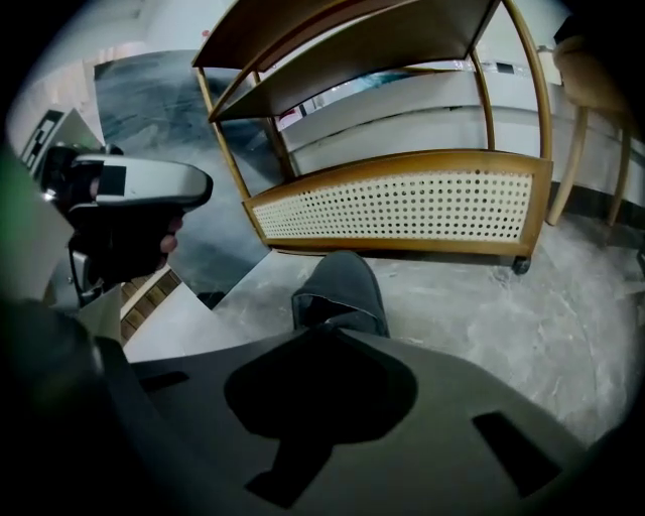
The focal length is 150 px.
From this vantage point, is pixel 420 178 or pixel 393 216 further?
pixel 393 216

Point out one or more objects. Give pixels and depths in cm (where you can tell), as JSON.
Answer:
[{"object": "dark grey slipper", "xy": [340, 287]}, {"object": "rattan rack", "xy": [402, 208], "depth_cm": 21.3}]

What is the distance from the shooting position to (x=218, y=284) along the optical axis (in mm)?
383

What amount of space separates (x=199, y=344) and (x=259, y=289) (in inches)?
8.25

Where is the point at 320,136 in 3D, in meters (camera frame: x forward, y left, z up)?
(0.448, 0.011, 0.398)

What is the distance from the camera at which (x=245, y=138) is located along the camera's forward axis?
40.1 centimetres

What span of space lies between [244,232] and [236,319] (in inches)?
10.39

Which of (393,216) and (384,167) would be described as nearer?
(384,167)

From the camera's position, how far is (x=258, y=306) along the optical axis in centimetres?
32.2

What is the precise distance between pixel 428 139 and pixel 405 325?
47.5 cm

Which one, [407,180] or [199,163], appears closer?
[407,180]

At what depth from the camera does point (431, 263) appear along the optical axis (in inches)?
10.21

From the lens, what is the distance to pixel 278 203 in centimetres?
33.9

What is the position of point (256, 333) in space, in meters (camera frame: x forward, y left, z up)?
(0.263, 0.133, -0.159)

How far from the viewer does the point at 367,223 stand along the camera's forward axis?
0.850 feet

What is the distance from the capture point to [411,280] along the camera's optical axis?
0.248 meters

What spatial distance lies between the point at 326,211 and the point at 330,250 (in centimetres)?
10.2

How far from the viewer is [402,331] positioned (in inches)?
7.33
